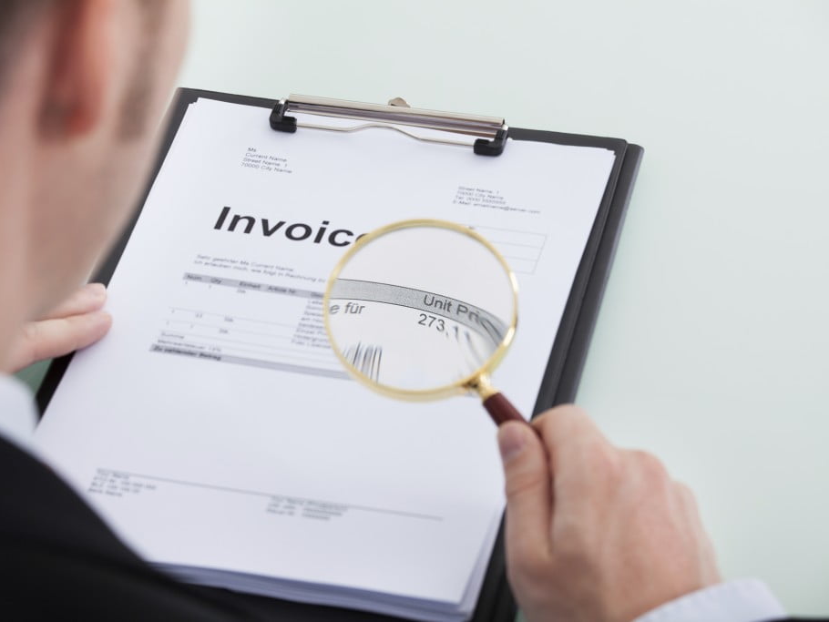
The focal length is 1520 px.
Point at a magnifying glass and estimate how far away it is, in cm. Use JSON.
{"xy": [424, 312], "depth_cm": 63.2}
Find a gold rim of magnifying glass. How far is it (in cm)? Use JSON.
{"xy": [445, 390], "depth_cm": 59.9}
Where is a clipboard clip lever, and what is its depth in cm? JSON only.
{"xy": [392, 119], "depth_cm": 75.0}
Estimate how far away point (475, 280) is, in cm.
63.2
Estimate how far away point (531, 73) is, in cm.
80.9
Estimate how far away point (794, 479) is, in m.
0.63
